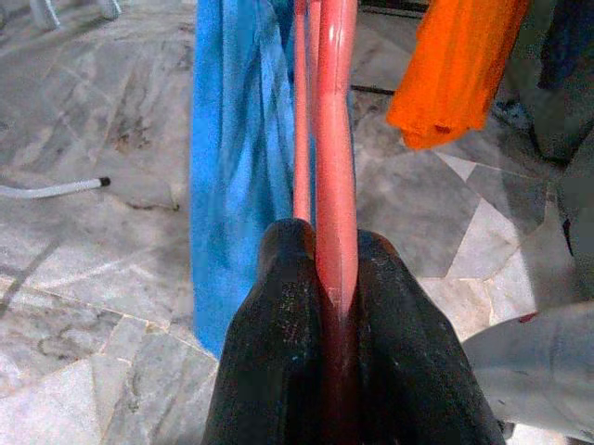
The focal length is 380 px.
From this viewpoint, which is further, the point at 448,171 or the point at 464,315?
the point at 448,171

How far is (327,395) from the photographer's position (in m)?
0.06

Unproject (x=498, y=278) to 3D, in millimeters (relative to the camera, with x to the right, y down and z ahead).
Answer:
(481, 142, 919)

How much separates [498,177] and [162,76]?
1.19 metres

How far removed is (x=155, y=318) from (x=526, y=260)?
902 mm

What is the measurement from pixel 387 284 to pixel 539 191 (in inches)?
49.49

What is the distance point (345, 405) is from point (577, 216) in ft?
3.80

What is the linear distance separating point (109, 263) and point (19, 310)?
19.4 cm

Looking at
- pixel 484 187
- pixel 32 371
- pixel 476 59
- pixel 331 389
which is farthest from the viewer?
pixel 484 187

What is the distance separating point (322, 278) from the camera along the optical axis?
69 mm

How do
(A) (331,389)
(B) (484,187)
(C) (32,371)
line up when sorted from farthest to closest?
(B) (484,187) > (C) (32,371) > (A) (331,389)

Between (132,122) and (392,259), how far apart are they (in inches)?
50.94

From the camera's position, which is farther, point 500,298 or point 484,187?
point 484,187

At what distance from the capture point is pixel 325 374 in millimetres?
64

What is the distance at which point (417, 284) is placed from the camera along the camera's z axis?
68 mm

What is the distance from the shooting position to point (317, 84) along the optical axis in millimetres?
75

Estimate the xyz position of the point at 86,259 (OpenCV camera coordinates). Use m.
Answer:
(-0.504, 0.092, 0.885)

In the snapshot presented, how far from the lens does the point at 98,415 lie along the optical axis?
2.263 ft

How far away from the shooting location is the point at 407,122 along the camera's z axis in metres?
0.99

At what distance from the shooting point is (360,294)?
0.07 metres

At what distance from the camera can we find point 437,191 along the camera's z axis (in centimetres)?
108.7

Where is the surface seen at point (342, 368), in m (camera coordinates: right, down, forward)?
(0.007, 0.025, 0.064)

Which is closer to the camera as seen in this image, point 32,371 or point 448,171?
point 32,371
